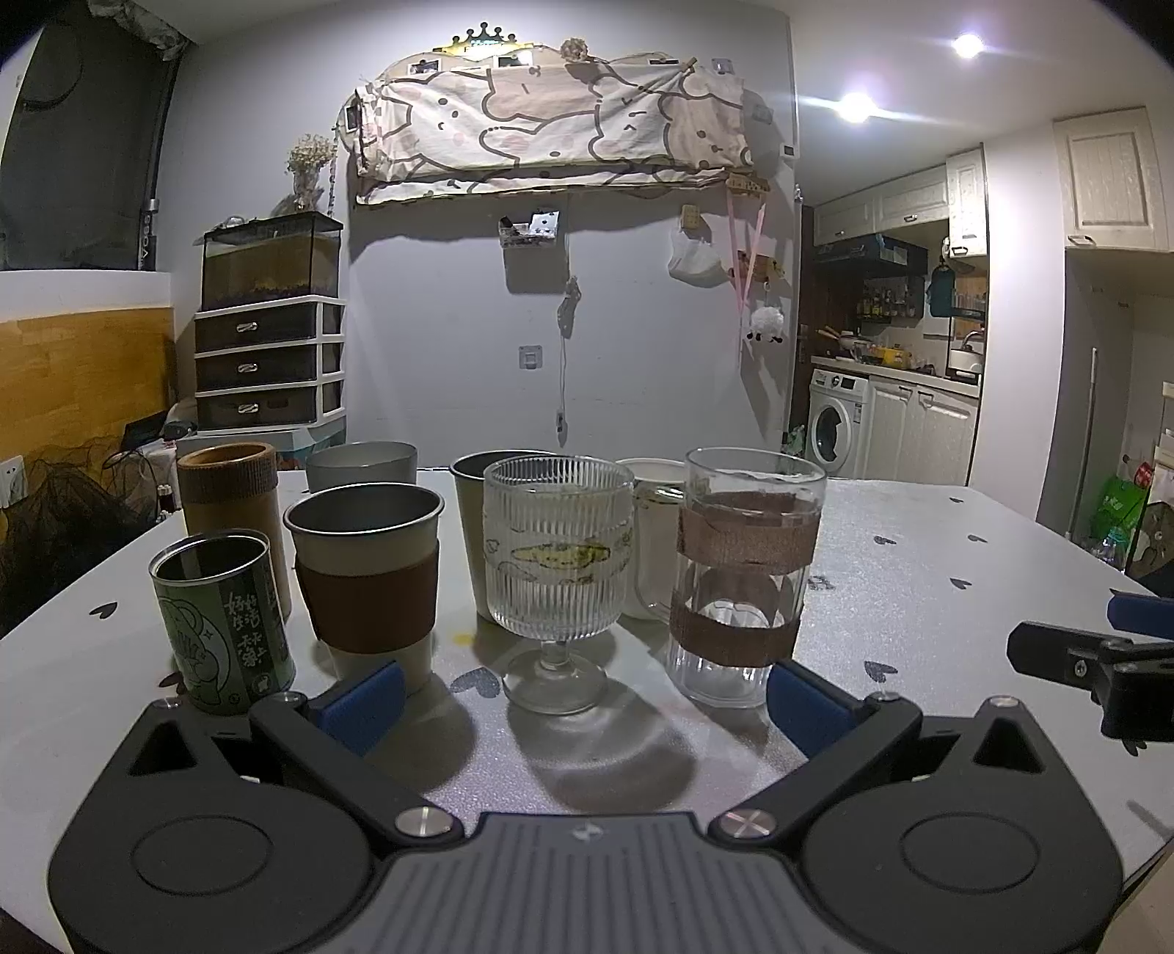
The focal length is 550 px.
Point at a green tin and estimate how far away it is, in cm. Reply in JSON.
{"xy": [220, 616], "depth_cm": 22.3}
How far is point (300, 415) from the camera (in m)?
1.016
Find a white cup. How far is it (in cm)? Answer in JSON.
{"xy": [654, 484], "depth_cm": 32.1}
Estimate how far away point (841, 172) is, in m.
2.120
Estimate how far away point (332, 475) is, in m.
0.295
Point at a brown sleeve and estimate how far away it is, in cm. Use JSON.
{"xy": [367, 580], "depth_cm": 23.4}
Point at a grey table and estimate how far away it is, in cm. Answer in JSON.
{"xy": [916, 542], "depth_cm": 52.4}
